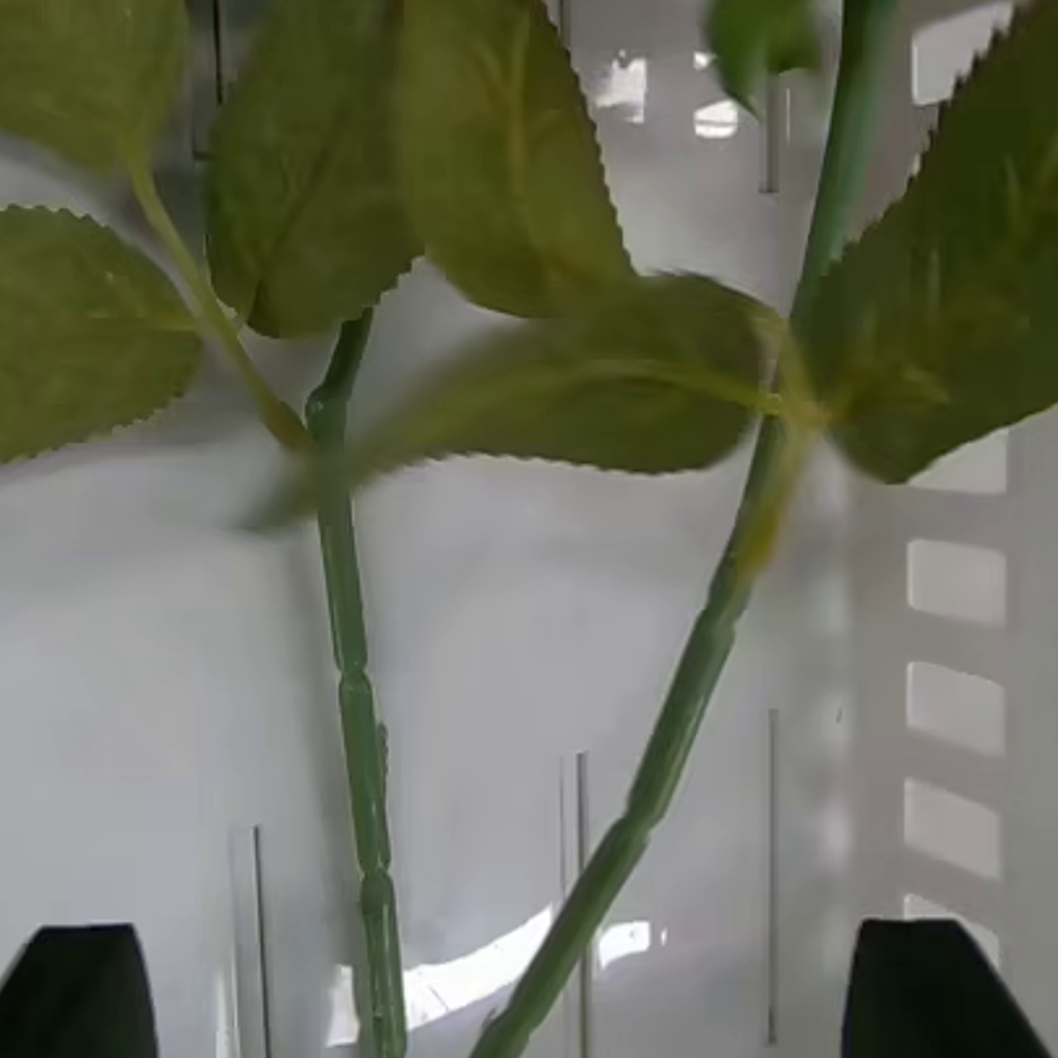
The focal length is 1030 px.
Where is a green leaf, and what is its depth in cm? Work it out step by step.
Location: (16, 329)
Edges: (1, 211), (38, 450)
Size in the image = sqrt((38 - 1)^2 + (450 - 211)^2) = 242 px
Physical size ≈ 3.2 cm
Distance = focal length * physical size / size in the image = 1030 * 3.2 / 242 = 13.6 cm
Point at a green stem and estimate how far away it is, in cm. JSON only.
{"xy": [605, 863], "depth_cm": 18.8}
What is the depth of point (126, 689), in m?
0.155
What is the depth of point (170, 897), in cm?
16.0
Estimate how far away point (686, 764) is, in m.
0.195
